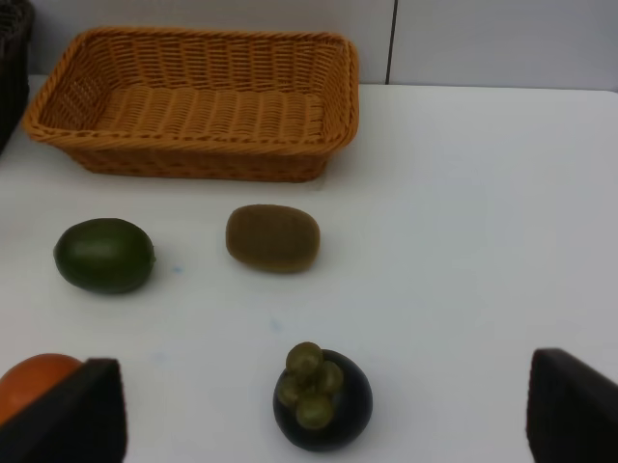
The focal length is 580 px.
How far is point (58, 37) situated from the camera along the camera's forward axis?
25.58 inches

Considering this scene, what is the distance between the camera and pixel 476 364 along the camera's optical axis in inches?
16.36

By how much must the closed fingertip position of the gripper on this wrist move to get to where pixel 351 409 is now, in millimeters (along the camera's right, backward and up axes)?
(21, -233, -74)

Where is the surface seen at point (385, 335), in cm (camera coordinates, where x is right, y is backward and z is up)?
(5.7, -43.2, -7.4)

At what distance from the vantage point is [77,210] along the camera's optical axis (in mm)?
525

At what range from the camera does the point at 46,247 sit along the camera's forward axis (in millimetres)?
497

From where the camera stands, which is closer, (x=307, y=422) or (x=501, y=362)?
(x=307, y=422)

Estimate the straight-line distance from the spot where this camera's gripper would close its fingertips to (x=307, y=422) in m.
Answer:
0.23

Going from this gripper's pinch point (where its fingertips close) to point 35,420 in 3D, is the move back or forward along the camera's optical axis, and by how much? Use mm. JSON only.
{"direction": "back", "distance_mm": 26}

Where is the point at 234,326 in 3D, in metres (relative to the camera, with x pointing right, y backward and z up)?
(-0.056, -0.440, -0.069)

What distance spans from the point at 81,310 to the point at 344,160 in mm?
272

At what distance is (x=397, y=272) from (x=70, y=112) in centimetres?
34.9

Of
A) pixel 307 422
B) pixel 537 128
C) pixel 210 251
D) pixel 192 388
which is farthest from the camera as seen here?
pixel 537 128

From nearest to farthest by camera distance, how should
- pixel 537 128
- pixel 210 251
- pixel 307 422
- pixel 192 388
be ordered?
pixel 307 422 < pixel 192 388 < pixel 210 251 < pixel 537 128

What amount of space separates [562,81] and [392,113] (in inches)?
7.64

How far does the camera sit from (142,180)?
0.55m

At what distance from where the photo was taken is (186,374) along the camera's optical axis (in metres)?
0.41

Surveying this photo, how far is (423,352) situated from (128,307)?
226 millimetres

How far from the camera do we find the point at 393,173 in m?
0.55

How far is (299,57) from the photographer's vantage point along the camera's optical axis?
0.62 m

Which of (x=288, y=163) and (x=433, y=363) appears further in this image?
(x=288, y=163)

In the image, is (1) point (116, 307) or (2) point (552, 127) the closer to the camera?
(1) point (116, 307)

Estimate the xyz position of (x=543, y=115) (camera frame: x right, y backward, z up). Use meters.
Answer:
(0.242, -0.606, 0.125)

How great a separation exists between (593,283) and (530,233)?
0.06 meters

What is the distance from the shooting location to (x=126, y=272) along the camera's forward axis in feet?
1.44

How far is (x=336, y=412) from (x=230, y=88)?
420mm

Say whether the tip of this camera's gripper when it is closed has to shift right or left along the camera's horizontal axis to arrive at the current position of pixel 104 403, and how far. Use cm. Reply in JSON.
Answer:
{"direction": "left", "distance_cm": 4.5}
